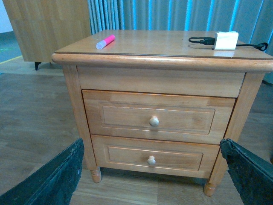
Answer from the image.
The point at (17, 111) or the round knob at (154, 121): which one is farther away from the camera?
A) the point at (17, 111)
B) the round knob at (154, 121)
A) the point at (17, 111)
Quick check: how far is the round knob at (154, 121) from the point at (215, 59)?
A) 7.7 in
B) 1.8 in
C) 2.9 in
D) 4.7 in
A) 7.7 in
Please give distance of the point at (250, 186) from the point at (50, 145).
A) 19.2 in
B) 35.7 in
B) 35.7 in
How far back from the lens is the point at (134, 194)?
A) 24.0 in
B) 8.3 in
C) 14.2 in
A) 24.0 in
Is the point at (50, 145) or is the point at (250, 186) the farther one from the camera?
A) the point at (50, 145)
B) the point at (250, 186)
A) the point at (50, 145)
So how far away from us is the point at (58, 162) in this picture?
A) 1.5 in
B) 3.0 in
B) 3.0 in
